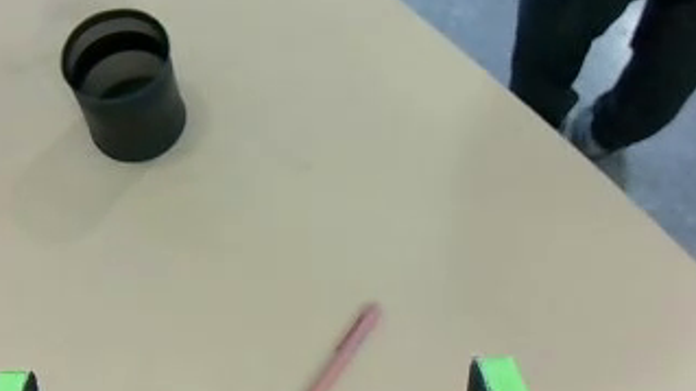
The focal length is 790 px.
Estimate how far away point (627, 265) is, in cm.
57.2
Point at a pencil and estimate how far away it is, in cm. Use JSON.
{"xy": [365, 324], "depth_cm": 56.4}
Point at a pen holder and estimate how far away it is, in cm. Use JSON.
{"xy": [118, 73], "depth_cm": 61.2}
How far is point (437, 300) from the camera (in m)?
0.573
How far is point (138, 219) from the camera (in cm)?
61.7
